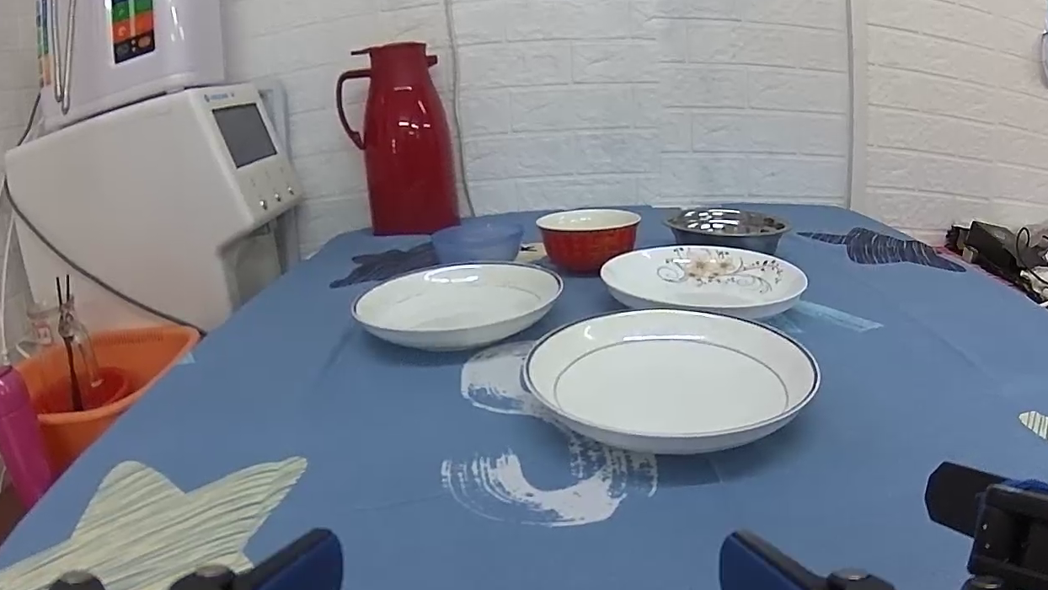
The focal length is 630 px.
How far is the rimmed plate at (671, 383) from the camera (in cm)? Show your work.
Physical span ≈ 17.4 cm
Edges: (522, 382), (820, 382)
Span in the image = 820 - 522 = 298 px
Depth = focal length × physical span / span in the image = 630 × 17.4 / 298 = 36.8 cm
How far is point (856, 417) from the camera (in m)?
0.356
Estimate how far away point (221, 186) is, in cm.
74.1
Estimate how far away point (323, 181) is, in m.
0.976
